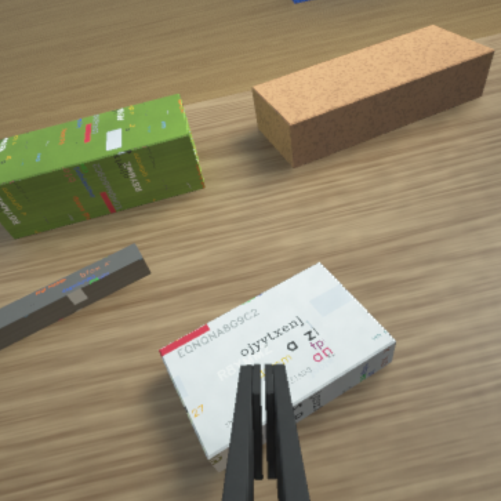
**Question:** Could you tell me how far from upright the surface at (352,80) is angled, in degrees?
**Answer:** approximately 90°

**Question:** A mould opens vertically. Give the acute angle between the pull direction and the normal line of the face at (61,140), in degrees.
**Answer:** approximately 0°

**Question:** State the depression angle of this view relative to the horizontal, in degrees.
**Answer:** approximately 45°

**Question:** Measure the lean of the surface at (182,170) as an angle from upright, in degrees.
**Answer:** approximately 0°

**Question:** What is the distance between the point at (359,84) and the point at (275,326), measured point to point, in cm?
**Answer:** approximately 18.0cm

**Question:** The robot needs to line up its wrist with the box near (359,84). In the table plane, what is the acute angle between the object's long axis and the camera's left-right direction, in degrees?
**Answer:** approximately 22°

